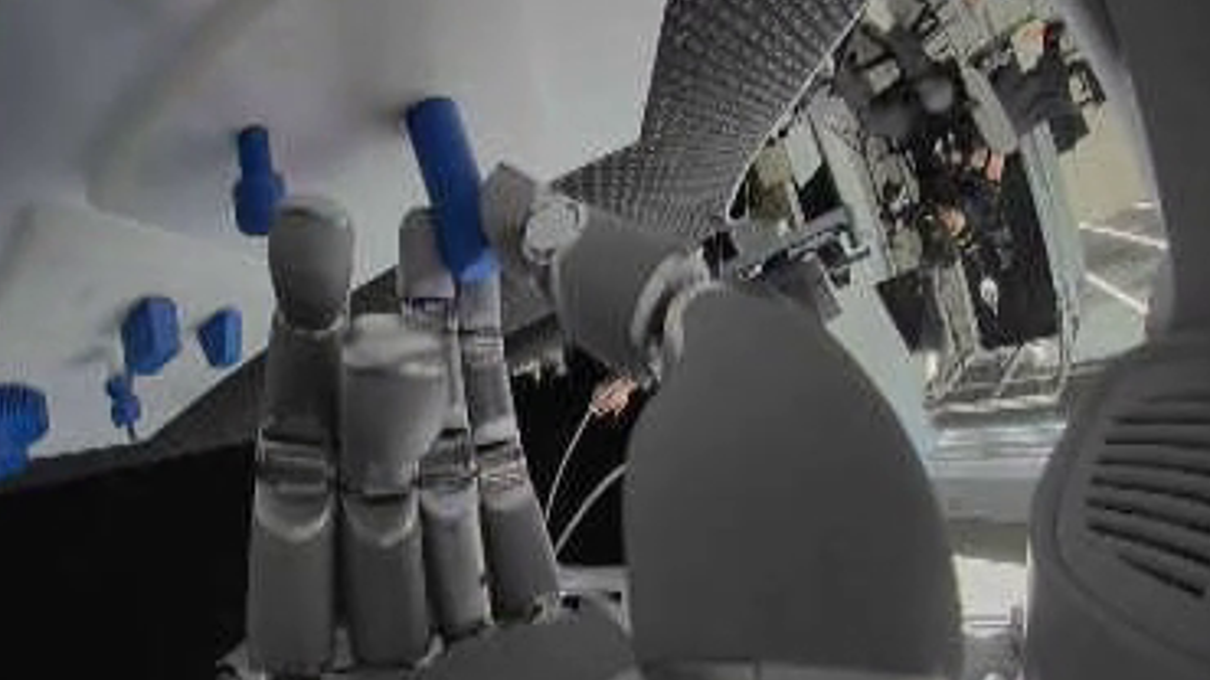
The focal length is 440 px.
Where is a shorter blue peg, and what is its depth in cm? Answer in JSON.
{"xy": [253, 174], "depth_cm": 8.2}
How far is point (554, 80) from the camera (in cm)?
14.0
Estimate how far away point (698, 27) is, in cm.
15.1
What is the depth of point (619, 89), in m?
0.166
